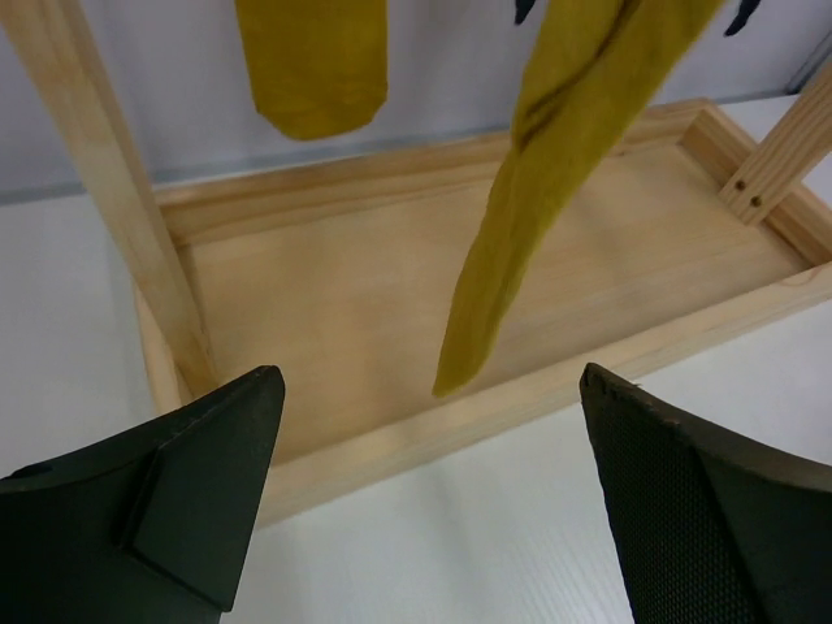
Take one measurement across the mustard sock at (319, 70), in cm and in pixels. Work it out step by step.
True size: about 7.7 cm
Edges: (248, 70), (385, 70)
Apparent size = 385 - 248 = 137 px
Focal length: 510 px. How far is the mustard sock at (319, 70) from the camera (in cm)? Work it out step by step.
Distance from the camera = focal length * true size / apparent size = 510 * 7.7 / 137 = 28.7 cm
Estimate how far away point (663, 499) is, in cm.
9.6
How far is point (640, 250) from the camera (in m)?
0.457
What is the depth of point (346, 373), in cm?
35.0
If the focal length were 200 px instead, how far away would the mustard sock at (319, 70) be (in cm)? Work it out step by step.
Distance from the camera = focal length * true size / apparent size = 200 * 7.7 / 137 = 11.2 cm
